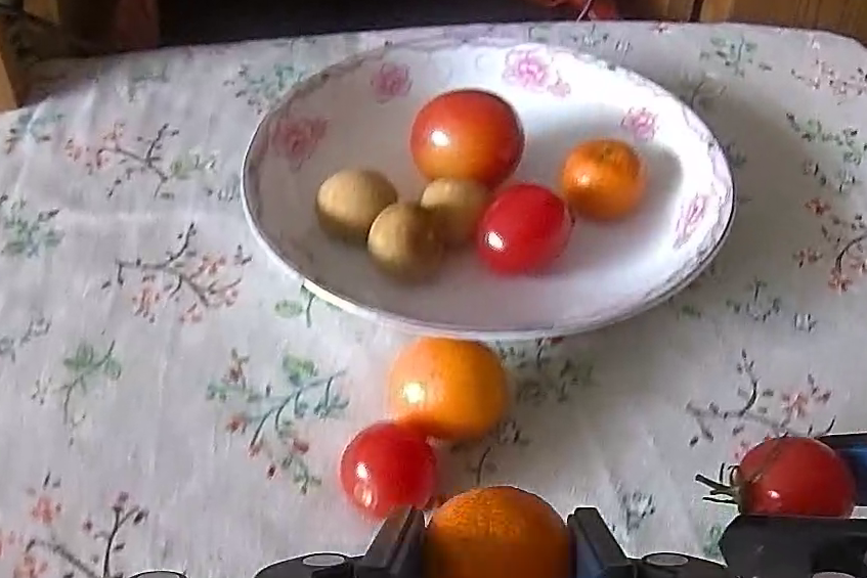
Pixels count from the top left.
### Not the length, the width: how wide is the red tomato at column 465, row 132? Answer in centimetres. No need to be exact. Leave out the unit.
4

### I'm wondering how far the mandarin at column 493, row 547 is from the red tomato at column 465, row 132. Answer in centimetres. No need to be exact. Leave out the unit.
18

